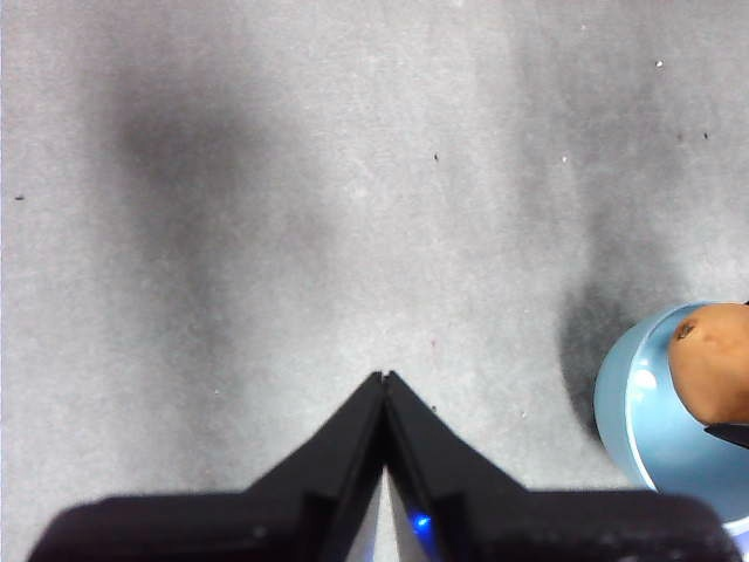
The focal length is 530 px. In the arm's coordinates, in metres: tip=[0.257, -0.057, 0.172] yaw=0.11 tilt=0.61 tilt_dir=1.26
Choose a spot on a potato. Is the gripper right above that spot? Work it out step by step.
Potato: at (714, 364)
Spot straight below the gripper: (300, 397)
Error right in the picture ≈ 0.191 m
Error up in the picture ≈ 0.015 m
Picture right, in the arm's axes = (cos(yaw), sin(yaw)) = (cos(0.11), sin(0.11)) = (0.994, 0.110)
Picture up, in the arm's axes = (-sin(yaw), cos(yaw)) = (-0.110, 0.994)
Move = error right × picture right + error up × picture up = 0.191 × (0.994, 0.110) + 0.015 × (-0.110, 0.994) = (0.188, 0.036) m
Goal = tip + move = (0.257, -0.057) + (0.188, 0.036) = (0.445, -0.021) m
Length of the move = √(0.188² + 0.036²) = 0.191 m
Lined up (within 0.02 m)? 0.191 ≥ 0.02, so no
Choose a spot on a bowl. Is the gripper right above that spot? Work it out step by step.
Bowl: at (644, 415)
Spot straight below the gripper: (300, 397)
Error right in the picture ≈ 0.217 m
Error up in the picture ≈ -0.013 m
Picture right, in the arm's axes = (cos(yaw), sin(yaw)) = (cos(0.11), sin(0.11)) = (0.994, 0.110)
Picture up, in the arm's axes = (-sin(yaw), cos(yaw)) = (-0.110, 0.994)
Move = error right × picture right + error up × picture up = 0.217 × (0.994, 0.110) + (-0.013) × (-0.110, 0.994) = (0.217, 0.011) m
Goal = tip + move = (0.257, -0.057) + (0.217, 0.011) = (0.474, -0.046) m
Length of the move = √(0.217² + 0.011²) = 0.217 m
Lined up (within 0.02 m)? 0.217 ≥ 0.02, so no
